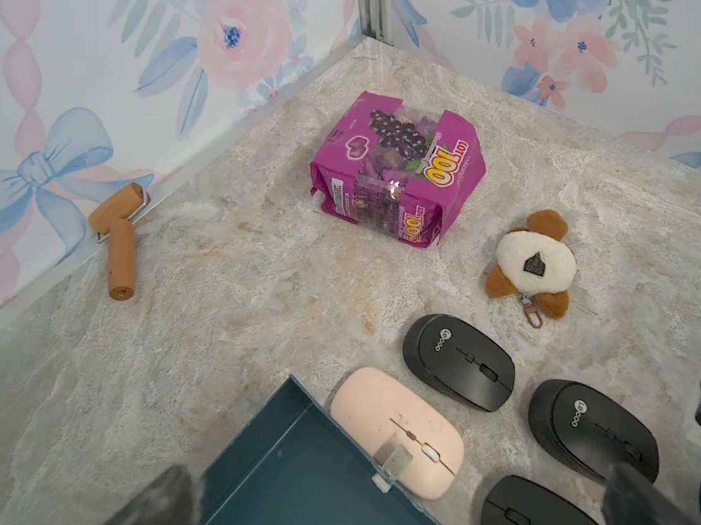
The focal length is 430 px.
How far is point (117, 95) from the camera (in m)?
0.444
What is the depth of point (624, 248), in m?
0.446
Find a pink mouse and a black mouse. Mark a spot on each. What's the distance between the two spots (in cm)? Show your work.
Pink mouse: pixel (382, 414), depth ~ 33.0 cm
Black mouse: pixel (586, 430), depth ~ 31.9 cm
Offset across the image ~ 15.3 cm
Depth offset = 33.0 - 31.9 = 1.1 cm
Total distance = sqrt(offset across the image**2 + depth offset**2) = sqrt(15.3**2 + 1.1**2) = 15.3 cm
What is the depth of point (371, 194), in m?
0.419
